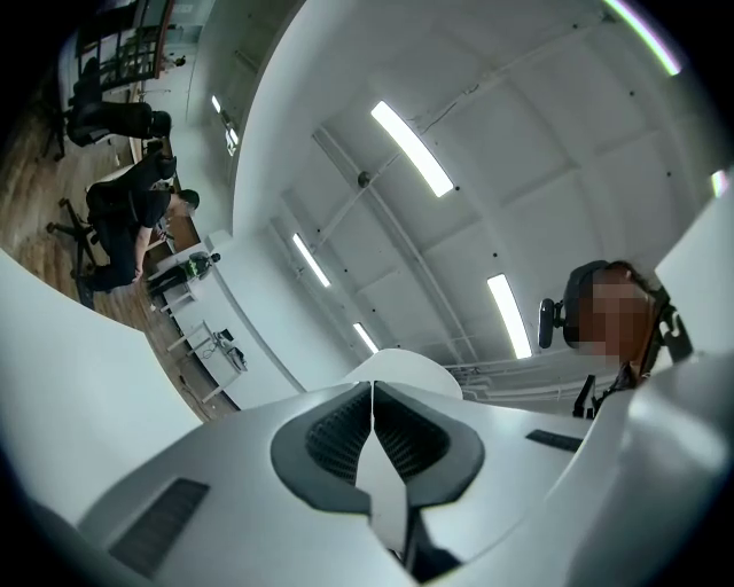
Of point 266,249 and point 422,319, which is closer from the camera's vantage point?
point 422,319

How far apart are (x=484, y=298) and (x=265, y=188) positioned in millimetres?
4571

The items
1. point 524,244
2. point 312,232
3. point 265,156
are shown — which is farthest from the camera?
point 312,232

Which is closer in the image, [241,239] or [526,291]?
[526,291]

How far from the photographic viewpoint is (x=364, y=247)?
10.386ft

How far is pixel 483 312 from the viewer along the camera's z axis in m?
2.531

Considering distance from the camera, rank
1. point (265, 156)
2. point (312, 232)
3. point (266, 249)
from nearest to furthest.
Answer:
1. point (265, 156)
2. point (312, 232)
3. point (266, 249)

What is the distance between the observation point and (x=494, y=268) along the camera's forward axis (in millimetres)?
2149

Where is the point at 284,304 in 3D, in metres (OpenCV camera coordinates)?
(-2.069, 0.224, 3.986)

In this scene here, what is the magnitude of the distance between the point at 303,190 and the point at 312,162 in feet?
2.217

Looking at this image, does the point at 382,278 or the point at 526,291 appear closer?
the point at 526,291

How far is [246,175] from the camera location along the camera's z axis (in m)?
2.328

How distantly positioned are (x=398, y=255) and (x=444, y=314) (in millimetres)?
1316

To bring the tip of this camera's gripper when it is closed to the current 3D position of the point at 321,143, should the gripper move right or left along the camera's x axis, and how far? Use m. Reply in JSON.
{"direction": "left", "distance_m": 0.838}

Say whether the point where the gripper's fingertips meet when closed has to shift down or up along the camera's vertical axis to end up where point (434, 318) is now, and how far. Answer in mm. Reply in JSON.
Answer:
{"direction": "down", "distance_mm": 343}

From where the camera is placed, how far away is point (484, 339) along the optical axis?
8.942 feet

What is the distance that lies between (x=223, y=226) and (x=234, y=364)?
3.436m

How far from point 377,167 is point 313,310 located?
3474mm

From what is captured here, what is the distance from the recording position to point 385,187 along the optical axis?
96.83 inches

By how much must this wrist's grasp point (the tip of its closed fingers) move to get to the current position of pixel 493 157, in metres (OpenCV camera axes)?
(1.502, -1.736, 1.397)

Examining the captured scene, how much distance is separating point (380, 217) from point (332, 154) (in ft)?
4.583

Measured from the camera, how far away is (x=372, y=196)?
2.584 meters

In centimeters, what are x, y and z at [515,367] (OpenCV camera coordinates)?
(242.2, 120.3, 225.7)

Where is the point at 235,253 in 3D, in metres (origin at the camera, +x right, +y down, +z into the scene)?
(-3.292, -1.019, 3.585)

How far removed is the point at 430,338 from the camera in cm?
329.4

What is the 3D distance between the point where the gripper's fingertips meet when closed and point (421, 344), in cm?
369.3

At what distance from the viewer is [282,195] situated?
337.2 cm
